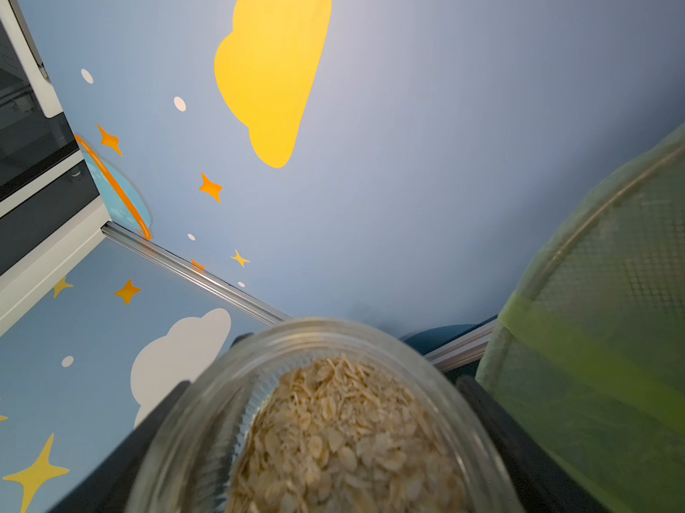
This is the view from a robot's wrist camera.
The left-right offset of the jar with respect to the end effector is 31 mm to the left.
